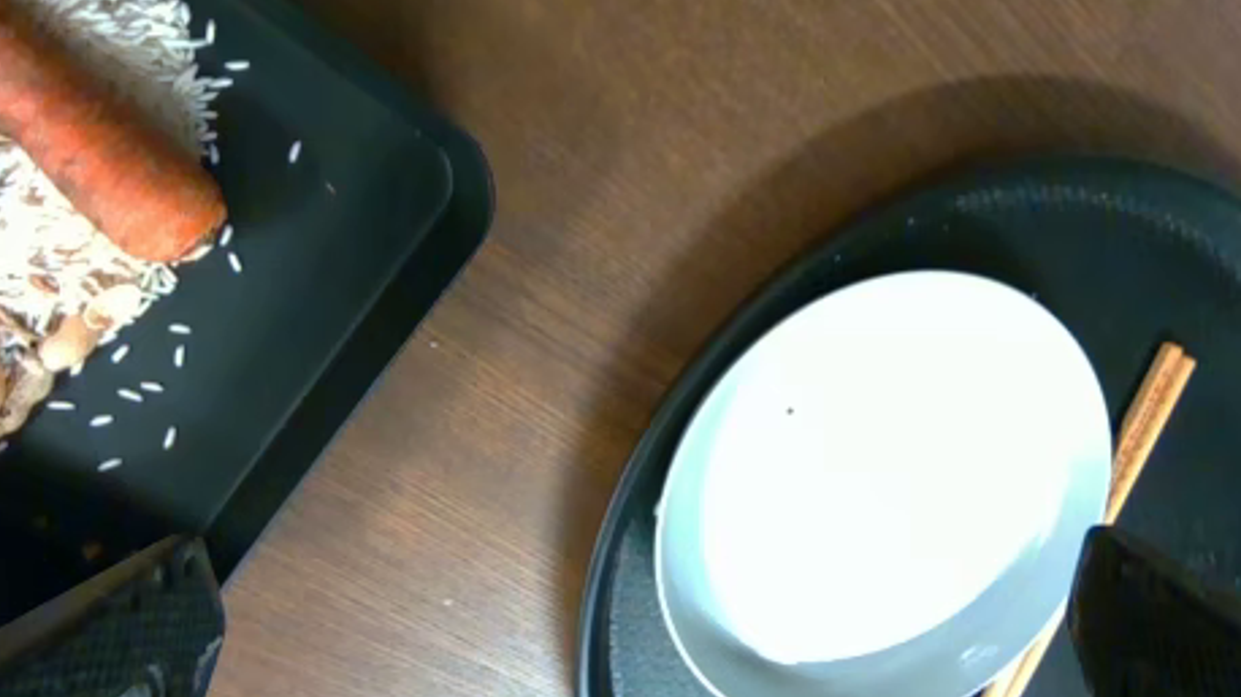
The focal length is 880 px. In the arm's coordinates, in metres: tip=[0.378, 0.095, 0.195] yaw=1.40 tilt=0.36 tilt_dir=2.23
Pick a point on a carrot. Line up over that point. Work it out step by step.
Carrot: at (117, 166)
Going straight down, the gripper lands at: (495, 255)
Gap right in the image ≈ -0.098 m
Gap up in the image ≈ 0.033 m
Image right, in the arm's axes = (cos(yaw), sin(yaw)) = (cos(1.40), sin(1.40)) = (0.170, 0.985)
Image up, in the arm's axes = (-sin(yaw), cos(yaw)) = (-0.985, 0.170)
Move = gap right · image right + gap up · image up = -0.098 · (0.170, 0.985) + 0.033 · (-0.985, 0.170) = (-0.049, -0.091) m
Goal = tip + move = (0.378, 0.095) + (-0.049, -0.091) = (0.329, 0.004) m
Length of the move = √((-0.049)² + (-0.091)²) = 0.103 m
Lined up to begin with (within 0.02 m)? 0.103 ≥ 0.02, so no
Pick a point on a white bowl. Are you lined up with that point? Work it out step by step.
White bowl: at (887, 484)
Going straight down, the gripper lands at: (495, 255)
Gap right in the image ≈ 0.149 m
Gap up in the image ≈ -0.096 m
Image right, in the arm's axes = (cos(yaw), sin(yaw)) = (cos(1.40), sin(1.40)) = (0.170, 0.985)
Image up, in the arm's axes = (-sin(yaw), cos(yaw)) = (-0.985, 0.170)
Move = gap right · image right + gap up · image up = 0.149 · (0.170, 0.985) + (-0.096) · (-0.985, 0.170) = (0.120, 0.130) m
Goal = tip + move = (0.378, 0.095) + (0.120, 0.130) = (0.498, 0.225) m
Length of the move = √(0.120² + 0.130²) = 0.177 m
Lined up (within 0.02 m)? 0.177 ≥ 0.02, so no
